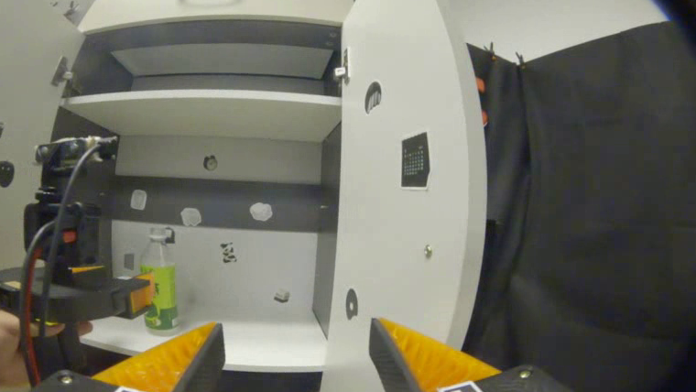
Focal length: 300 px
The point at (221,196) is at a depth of 0.603 m.
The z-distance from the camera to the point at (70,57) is 0.253 m.
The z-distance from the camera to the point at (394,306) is 0.219 m.
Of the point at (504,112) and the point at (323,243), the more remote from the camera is the point at (504,112).
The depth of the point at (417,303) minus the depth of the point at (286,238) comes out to -0.454 m.
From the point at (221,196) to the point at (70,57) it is 0.463 m.
